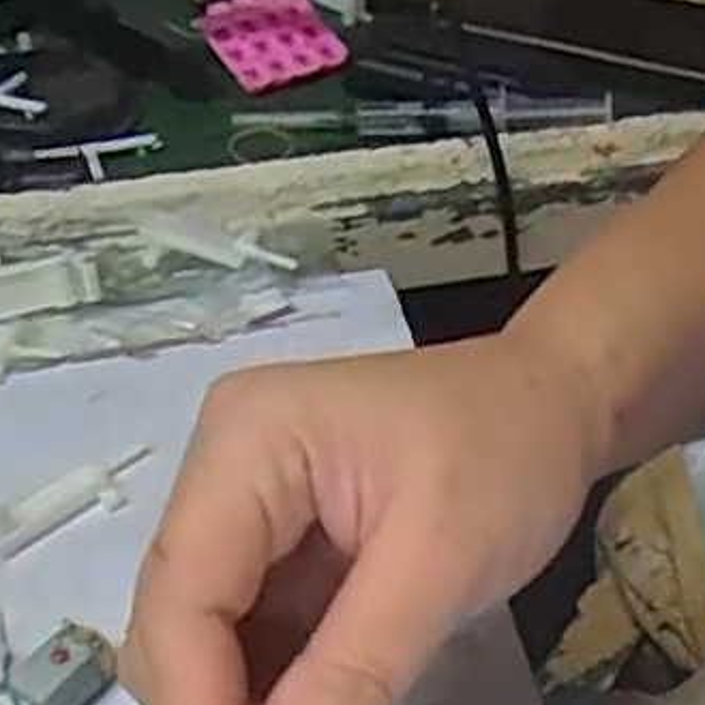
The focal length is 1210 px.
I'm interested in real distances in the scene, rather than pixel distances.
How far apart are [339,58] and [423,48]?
0.165ft

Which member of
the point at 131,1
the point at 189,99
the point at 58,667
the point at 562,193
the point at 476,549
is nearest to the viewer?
the point at 476,549

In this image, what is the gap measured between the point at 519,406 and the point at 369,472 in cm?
3.7

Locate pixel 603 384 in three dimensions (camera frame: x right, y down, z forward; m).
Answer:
(0.056, 0.007, 0.268)

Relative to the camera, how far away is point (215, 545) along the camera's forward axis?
0.745 ft

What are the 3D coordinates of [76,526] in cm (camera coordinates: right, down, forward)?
(-8.8, 5.6, 39.3)

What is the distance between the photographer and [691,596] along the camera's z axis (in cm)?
68.5

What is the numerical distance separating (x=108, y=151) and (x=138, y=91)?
5.3cm

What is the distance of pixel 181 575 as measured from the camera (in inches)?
8.83

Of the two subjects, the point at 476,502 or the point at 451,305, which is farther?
the point at 451,305

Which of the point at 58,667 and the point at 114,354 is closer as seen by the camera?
the point at 58,667

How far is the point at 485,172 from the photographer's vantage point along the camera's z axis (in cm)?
52.2

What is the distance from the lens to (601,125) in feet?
1.80

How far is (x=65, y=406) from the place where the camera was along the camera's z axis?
44.2 cm

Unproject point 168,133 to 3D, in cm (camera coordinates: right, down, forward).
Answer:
(-8.5, -10.2, 57.5)

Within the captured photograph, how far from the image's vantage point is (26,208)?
504 millimetres

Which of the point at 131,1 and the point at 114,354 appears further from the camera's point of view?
the point at 131,1

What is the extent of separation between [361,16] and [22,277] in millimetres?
274

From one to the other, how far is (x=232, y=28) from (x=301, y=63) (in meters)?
0.04

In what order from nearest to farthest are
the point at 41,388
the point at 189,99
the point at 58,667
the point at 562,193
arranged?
the point at 58,667, the point at 41,388, the point at 562,193, the point at 189,99

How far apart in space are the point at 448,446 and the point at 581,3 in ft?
1.56

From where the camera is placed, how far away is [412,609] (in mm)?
228

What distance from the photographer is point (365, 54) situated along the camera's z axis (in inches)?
24.00
